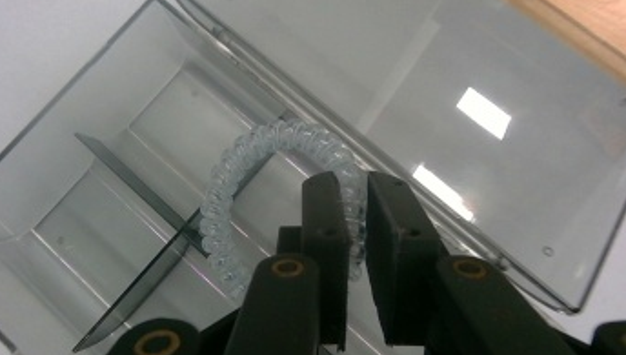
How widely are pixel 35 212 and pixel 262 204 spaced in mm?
104

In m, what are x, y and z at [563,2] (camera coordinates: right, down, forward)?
(0.118, -0.082, 0.187)

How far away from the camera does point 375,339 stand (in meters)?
0.164

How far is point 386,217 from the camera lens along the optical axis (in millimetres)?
83

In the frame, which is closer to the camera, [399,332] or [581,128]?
[399,332]

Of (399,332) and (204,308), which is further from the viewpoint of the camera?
(204,308)

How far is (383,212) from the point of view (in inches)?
3.36

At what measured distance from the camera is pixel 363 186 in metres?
0.095

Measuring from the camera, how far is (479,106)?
0.180m

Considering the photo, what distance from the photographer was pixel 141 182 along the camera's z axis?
0.174 m

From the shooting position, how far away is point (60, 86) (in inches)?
7.42

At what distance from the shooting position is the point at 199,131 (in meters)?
0.182

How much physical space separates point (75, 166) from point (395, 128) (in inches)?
5.77

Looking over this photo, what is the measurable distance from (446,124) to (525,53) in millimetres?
51

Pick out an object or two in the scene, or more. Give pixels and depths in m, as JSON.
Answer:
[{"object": "dark divider", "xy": [155, 268], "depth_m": 0.167}]

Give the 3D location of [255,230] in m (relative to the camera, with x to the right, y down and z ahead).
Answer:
(-0.025, 0.023, 0.174)

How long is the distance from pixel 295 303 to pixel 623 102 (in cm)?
19.1

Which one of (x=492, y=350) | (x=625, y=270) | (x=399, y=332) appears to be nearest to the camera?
(x=492, y=350)
